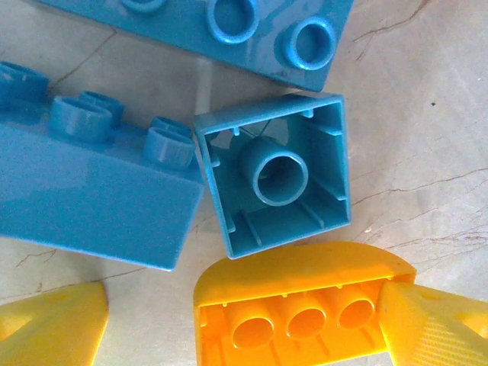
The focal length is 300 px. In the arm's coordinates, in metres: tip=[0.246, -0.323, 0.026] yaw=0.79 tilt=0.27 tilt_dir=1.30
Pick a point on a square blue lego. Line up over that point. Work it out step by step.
Square blue lego: pixel (275, 152)
Going straight down, the gripper lands at: (242, 297)
Gap right in the picture: about 0.004 m
Gap up in the picture: about 0.048 m
Picture right, in the arm's axes = (cos(yaw), sin(yaw)) = (cos(0.79), sin(0.79)) = (0.704, 0.710)
Picture up, in the arm's axes = (-sin(yaw), cos(yaw)) = (-0.710, 0.704)
Move = gap right * picture right + gap up * picture up = 0.004 * (0.704, 0.710) + 0.048 * (-0.710, 0.704) = (-0.031, 0.037) m
New position = tip + move = (0.246, -0.323) + (-0.031, 0.037) = (0.215, -0.286) m
Distance to move = sqrt((-0.031)^2 + 0.037^2) = 0.048 m
Lined up before moving (within 0.02 m)? 0.048 >= 0.02, so no
